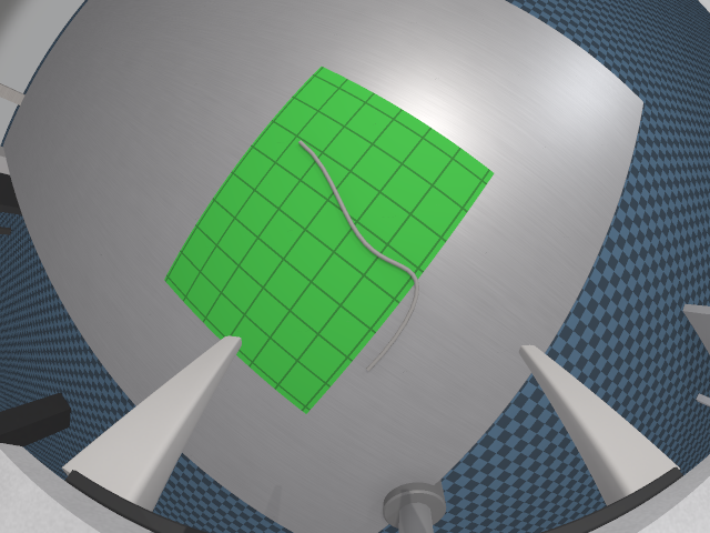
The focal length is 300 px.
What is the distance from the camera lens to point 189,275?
0.38m

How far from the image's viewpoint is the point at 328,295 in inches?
13.85

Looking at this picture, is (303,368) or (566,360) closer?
(303,368)

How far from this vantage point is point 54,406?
105.1 centimetres

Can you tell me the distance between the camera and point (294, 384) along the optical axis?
0.35 m

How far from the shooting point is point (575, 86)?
0.31m

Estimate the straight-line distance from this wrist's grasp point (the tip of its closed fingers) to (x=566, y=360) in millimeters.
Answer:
1114

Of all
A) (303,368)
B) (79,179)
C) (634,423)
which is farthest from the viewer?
(634,423)

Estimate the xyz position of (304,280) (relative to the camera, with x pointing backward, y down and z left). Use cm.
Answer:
(-35.6, 1.7, 6.1)

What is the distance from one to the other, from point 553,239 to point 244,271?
0.40 m

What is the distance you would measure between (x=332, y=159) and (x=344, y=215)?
7.5 centimetres

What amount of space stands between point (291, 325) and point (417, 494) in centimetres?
28.6

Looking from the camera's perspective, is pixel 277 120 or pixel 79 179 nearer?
pixel 277 120

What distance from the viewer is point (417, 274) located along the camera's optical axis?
1.115 ft

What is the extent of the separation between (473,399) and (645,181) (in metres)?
1.32

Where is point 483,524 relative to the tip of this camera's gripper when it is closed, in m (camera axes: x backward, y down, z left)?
(-0.766, 1.089, -0.545)

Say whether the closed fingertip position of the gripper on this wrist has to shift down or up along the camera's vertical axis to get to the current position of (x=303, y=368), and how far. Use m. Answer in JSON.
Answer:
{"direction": "down", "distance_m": 0.097}

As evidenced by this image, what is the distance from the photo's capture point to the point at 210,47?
0.39 m

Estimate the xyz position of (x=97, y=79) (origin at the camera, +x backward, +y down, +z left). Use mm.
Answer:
(-435, -462, 637)

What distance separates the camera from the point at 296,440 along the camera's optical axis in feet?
1.16

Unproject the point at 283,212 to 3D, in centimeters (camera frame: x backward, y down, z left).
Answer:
(-36.1, -6.7, 8.9)

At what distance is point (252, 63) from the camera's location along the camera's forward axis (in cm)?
37.5

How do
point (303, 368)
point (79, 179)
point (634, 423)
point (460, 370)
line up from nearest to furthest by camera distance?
point (460, 370)
point (303, 368)
point (79, 179)
point (634, 423)

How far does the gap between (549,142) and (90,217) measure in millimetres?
784

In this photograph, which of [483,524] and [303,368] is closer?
[303,368]

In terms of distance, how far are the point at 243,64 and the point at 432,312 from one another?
46.1 cm

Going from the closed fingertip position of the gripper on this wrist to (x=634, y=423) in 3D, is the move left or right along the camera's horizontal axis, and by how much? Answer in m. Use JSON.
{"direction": "right", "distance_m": 1.253}
